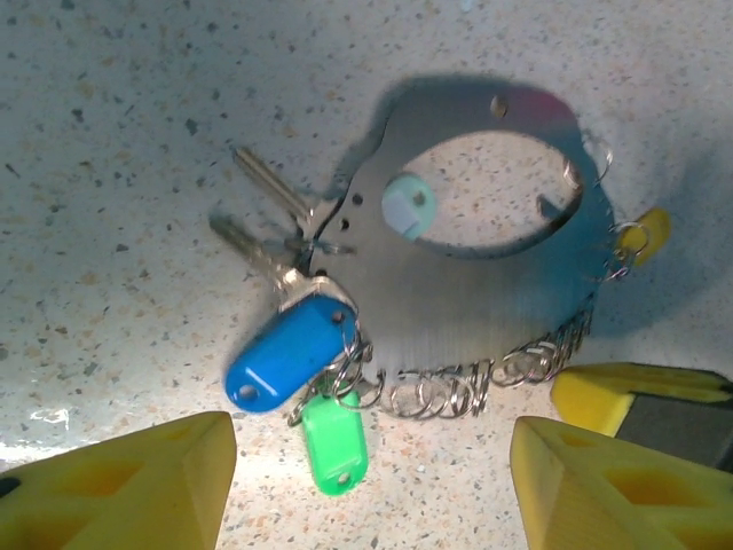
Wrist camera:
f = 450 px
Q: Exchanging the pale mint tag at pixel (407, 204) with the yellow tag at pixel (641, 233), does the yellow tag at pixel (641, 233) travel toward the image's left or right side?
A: Left
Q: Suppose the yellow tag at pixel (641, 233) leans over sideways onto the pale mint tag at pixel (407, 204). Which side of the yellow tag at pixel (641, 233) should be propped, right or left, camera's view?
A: Left
